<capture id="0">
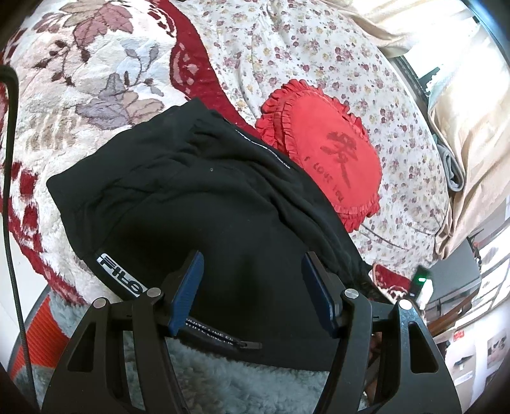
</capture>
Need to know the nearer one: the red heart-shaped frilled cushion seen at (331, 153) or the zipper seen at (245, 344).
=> Of the red heart-shaped frilled cushion seen at (331, 153) and the zipper seen at (245, 344), the camera is closer to the zipper.
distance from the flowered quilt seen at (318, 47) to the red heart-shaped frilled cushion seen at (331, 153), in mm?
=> The Euclidean distance from the flowered quilt seen at (318, 47) to the red heart-shaped frilled cushion seen at (331, 153) measures 401 mm.
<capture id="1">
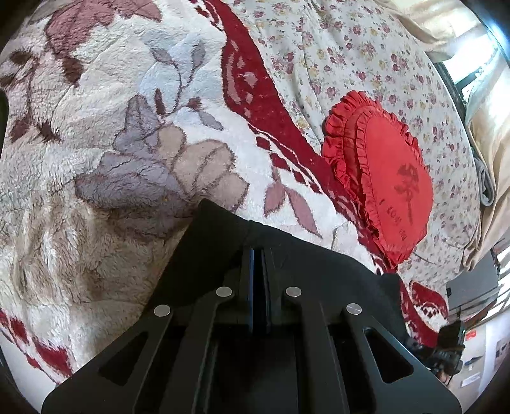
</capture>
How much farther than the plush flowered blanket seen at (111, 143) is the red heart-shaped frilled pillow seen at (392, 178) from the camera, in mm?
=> Relative to the plush flowered blanket seen at (111, 143), the red heart-shaped frilled pillow seen at (392, 178) is further back by 200 mm.
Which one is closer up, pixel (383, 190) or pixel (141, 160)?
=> For pixel (383, 190) versus pixel (141, 160), closer to the camera is pixel (141, 160).
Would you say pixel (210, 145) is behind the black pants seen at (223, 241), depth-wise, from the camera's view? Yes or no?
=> yes
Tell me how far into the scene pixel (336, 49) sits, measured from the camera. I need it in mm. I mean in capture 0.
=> The picture puts pixel (336, 49) at a depth of 438 mm.
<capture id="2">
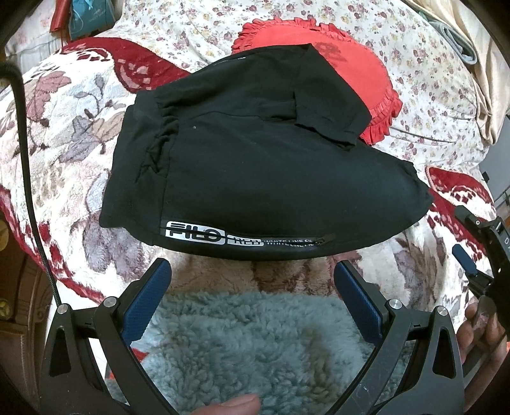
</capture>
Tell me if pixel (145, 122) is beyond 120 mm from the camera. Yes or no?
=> yes
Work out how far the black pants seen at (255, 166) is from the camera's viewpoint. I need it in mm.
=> Seen from the camera, the black pants seen at (255, 166) lie at a depth of 209 mm.
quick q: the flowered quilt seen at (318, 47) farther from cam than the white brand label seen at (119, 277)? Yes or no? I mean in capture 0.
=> yes
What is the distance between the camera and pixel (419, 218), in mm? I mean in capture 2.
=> Along the camera's viewing axis, pixel (419, 218) is 243 mm out.
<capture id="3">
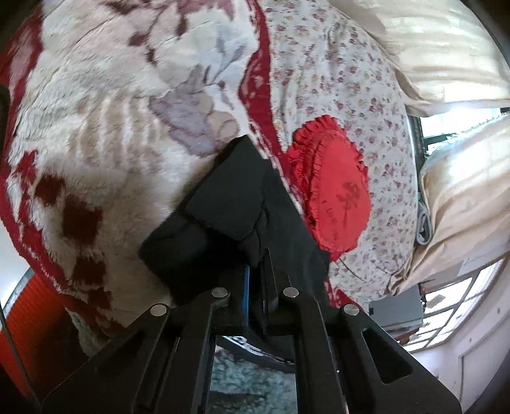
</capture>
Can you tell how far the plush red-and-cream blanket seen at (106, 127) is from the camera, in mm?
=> From where the picture was taken, the plush red-and-cream blanket seen at (106, 127) is about 95 mm away.
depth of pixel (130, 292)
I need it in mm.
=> Seen from the camera, pixel (130, 292) lies at a depth of 107 mm.
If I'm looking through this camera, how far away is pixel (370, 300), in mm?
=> Looking through the camera, pixel (370, 300) is about 998 mm away.
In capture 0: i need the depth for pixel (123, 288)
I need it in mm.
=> The picture puts pixel (123, 288) at a depth of 111 mm.
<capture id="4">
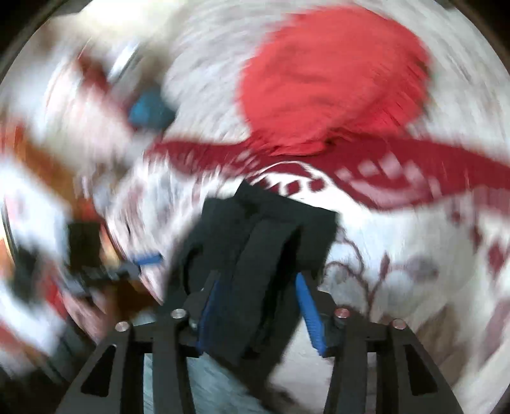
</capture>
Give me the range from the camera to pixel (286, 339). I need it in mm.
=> The depth of pixel (286, 339) is 152 mm.
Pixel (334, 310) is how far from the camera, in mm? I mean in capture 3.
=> The z-distance from the camera to pixel (334, 310) is 71 mm.
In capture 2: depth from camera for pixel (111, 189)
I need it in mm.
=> Along the camera's viewing axis, pixel (111, 189) is 156 mm out.
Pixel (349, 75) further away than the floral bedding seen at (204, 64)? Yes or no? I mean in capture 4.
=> no
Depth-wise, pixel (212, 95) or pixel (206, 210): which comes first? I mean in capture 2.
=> Comparing how far pixel (212, 95) and pixel (206, 210) are from the camera, the nearer is pixel (206, 210).
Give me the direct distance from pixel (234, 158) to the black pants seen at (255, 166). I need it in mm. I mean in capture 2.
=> Measured in 3D, the distance from pixel (234, 158) to the black pants seen at (255, 166) is 24 mm.
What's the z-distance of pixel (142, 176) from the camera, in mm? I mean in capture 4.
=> Along the camera's viewing axis, pixel (142, 176) is 567 mm out.
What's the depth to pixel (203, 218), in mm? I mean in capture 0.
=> Pixel (203, 218) lies at roughly 174 mm from the camera.
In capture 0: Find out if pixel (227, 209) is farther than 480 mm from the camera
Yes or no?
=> no
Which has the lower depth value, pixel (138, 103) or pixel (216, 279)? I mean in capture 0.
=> Of pixel (138, 103) and pixel (216, 279), the camera is closer to pixel (216, 279).
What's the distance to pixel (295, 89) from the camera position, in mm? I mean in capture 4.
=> Pixel (295, 89) lies at roughly 254 mm from the camera.
